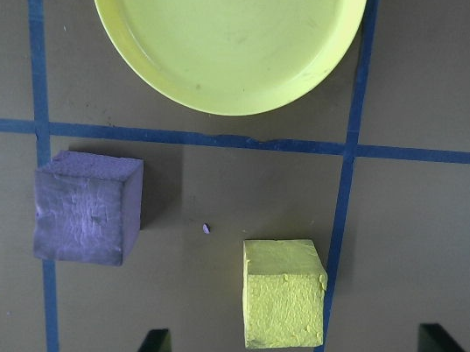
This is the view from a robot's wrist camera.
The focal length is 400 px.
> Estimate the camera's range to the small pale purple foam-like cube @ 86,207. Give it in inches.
10.4 inches
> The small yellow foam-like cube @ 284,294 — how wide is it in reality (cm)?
6.0 centimetres
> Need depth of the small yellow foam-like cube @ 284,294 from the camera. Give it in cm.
29.1 centimetres
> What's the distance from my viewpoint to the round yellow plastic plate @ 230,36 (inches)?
11.6 inches
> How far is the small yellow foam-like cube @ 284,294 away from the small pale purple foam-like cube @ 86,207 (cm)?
14.8 centimetres
